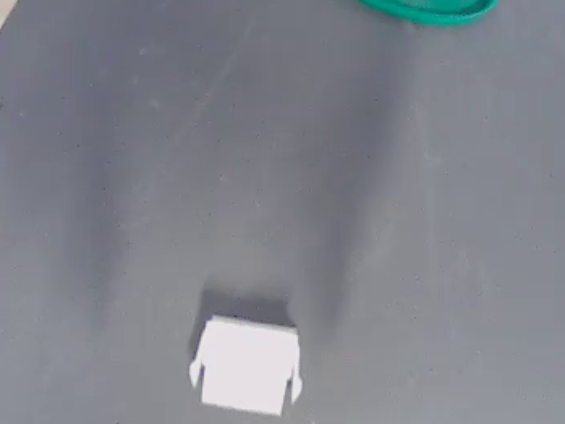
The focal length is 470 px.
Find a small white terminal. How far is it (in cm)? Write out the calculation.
Position in the image: (248, 361)
Endpoints: (196, 357), (298, 375)
Size in pixels = sqrt((298 - 196)**2 + (375 - 357)**2) = 104 px
Real size ~ 2.9 cm
Depth = focal length * real size / size in pixels = 470 * 2.9 / 104 = 13.1 cm
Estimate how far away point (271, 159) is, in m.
0.13
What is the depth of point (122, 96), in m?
0.13
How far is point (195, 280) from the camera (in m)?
0.13
